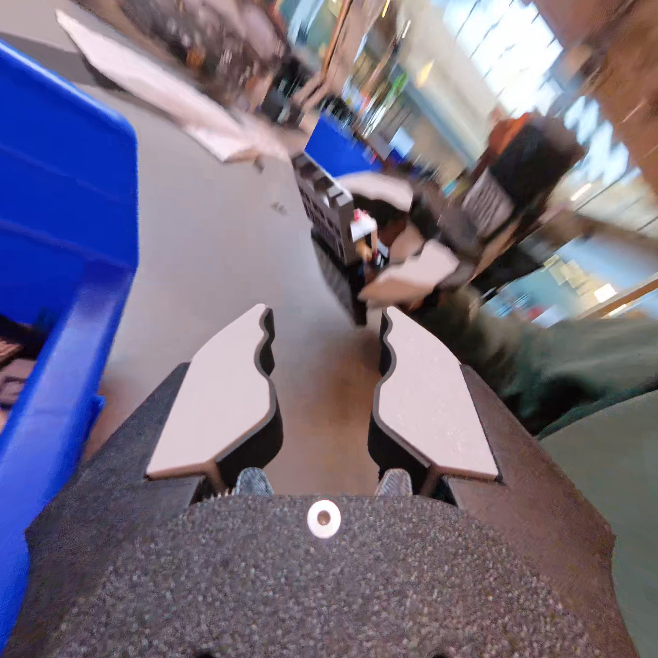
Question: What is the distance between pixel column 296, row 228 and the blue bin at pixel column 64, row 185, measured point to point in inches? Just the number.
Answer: 12.3

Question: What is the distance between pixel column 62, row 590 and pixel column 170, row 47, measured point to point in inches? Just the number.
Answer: 24.4

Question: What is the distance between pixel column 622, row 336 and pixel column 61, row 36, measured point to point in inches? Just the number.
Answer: 26.9

